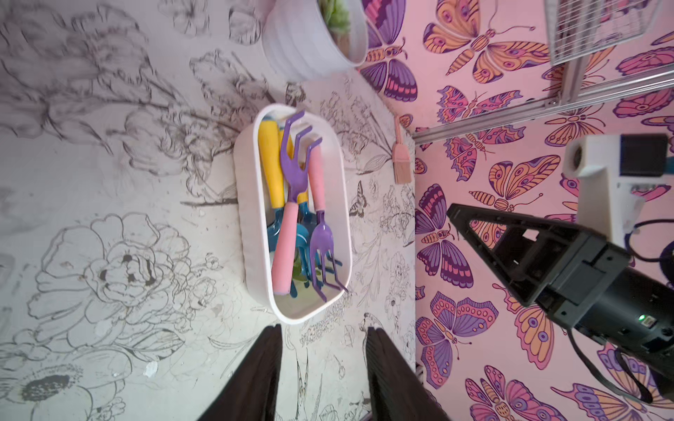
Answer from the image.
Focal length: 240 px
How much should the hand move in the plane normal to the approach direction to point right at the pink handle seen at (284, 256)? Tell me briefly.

Move the gripper 1.9 inches left and 3.3 inches down.

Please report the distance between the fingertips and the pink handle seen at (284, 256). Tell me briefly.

Something like 7.3 inches.

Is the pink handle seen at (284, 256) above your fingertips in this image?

Yes.

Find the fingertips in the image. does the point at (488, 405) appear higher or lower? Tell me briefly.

The point at (488, 405) is lower in the image.

